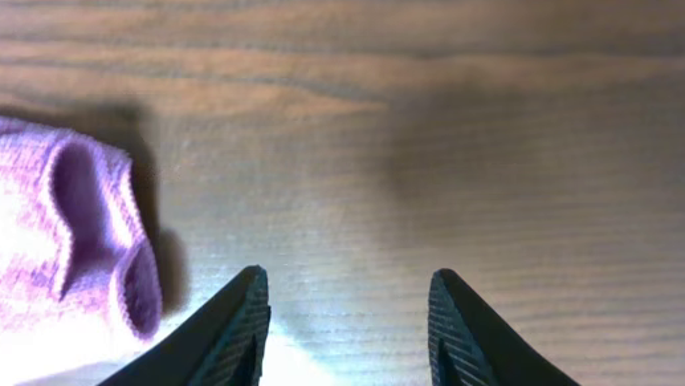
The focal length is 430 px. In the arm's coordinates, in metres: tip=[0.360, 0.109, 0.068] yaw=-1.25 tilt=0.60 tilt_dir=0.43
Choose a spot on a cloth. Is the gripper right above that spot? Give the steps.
Cloth: at (47, 297)
Where the gripper would land: (362, 266)
Gap right in the picture ≈ -0.114 m
Gap up in the picture ≈ -0.011 m
Picture right, in the arm's axes = (cos(yaw), sin(yaw)) = (cos(-1.25), sin(-1.25)) = (0.315, -0.949)
Picture up, in the arm's axes = (-sin(yaw), cos(yaw)) = (0.949, 0.315)
Move = gap right × picture right + gap up × picture up = -0.114 × (0.315, -0.949) + (-0.011) × (0.949, 0.315) = (-0.046, 0.105) m
Target = tip + move = (0.360, 0.109) + (-0.046, 0.105) = (0.314, 0.214) m
Distance to move = √((-0.046)² + 0.105²) = 0.115 m
Lined up (within 0.02 m)? 0.115 ≥ 0.02, so no
